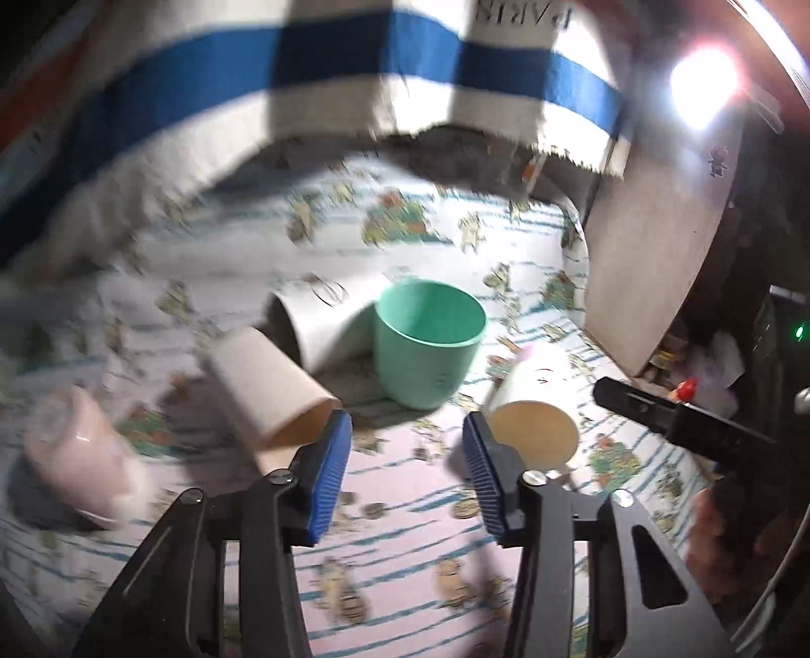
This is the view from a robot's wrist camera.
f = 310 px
**To push the beige square cup located at [277, 407] closer to the green cup located at [429, 325], which way in the camera image should the gripper shove it, right or left?**
Right.

**For an observer opposite the camera and looking at it, does the beige square cup located at [277, 407] appear to the left of the green cup located at [429, 325]?**
No.

**Under the rule 'ignore the green cup located at [429, 325] unless it is the farther of it and the beige square cup located at [277, 407] from the lens', is the green cup located at [429, 325] ignored?**
No.

